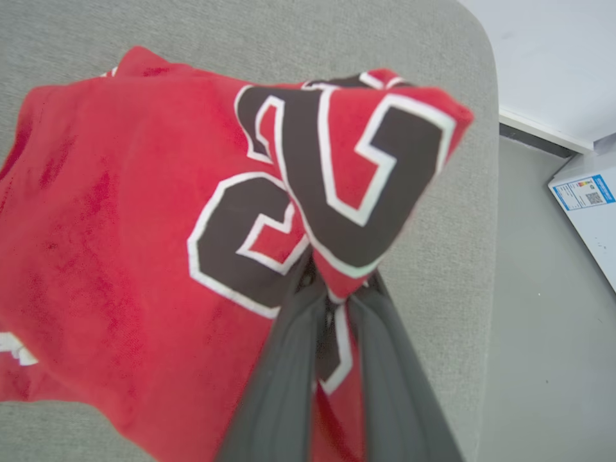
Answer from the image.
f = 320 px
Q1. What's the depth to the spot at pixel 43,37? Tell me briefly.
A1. Roughly 19 cm from the viewpoint.

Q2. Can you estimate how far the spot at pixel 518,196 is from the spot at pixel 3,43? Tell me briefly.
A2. I'd say 88 cm.

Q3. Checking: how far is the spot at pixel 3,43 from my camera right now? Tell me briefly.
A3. It's 18 cm away.

